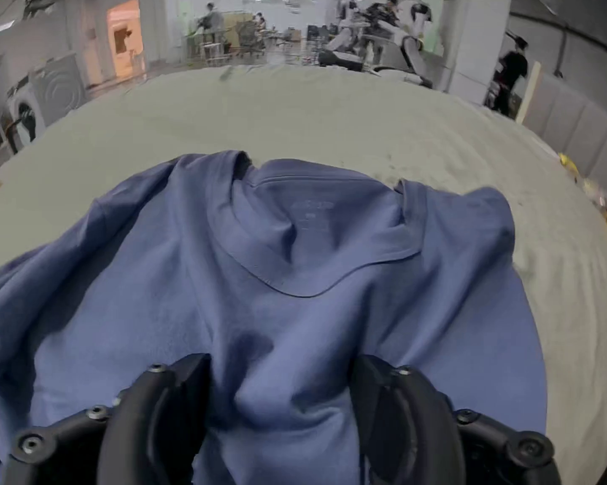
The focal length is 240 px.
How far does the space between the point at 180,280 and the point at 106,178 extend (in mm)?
178

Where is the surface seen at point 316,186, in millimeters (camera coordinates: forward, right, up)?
(191, 11, 46)

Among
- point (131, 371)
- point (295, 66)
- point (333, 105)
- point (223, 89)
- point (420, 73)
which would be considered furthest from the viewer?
point (420, 73)

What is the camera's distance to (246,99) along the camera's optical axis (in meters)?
0.38

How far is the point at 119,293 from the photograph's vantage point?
0.14m

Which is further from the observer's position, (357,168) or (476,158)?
(476,158)

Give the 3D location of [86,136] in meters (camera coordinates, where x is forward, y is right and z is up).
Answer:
(0.325, -0.437, 0.228)

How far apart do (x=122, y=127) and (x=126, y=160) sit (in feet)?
0.61

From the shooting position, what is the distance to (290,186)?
0.626 ft

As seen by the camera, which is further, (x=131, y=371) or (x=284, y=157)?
(x=284, y=157)

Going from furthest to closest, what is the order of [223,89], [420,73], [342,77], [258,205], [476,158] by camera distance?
[420,73] → [342,77] → [223,89] → [476,158] → [258,205]

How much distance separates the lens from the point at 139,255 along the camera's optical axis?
0.16 metres

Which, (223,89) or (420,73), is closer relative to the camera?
(223,89)

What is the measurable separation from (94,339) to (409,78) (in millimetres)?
3061

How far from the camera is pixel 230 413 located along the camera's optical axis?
10.2 centimetres

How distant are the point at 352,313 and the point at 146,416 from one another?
0.379 feet

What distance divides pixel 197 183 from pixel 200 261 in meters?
0.08

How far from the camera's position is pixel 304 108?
342 millimetres

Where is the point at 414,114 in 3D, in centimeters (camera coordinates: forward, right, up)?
(39.3, 21.6, 24.5)

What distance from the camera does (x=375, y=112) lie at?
0.36m

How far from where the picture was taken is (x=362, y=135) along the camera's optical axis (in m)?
0.28

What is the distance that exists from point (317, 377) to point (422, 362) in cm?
7.2

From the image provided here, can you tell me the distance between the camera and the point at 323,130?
281 millimetres
